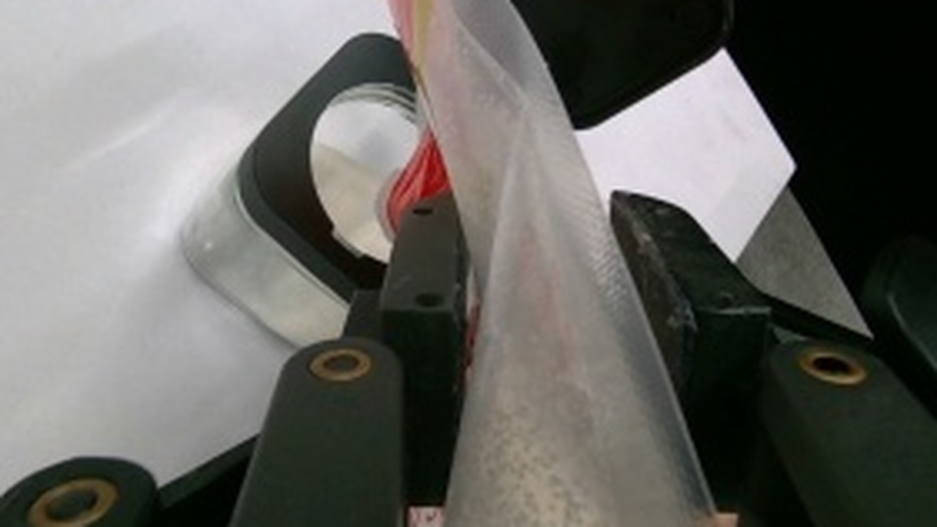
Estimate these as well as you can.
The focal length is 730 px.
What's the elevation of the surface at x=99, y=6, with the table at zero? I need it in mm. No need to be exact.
Its height is 0 millimeters.
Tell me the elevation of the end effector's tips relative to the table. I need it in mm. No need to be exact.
The tips are 173 millimeters up.
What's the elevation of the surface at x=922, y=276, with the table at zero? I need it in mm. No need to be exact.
Its height is 64 millimeters.
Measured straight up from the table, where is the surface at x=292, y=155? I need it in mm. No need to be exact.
Its height is 80 millimeters.
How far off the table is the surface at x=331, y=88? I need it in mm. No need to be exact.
Its height is 80 millimeters.
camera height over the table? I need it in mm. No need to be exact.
The camera is at 257 millimeters.
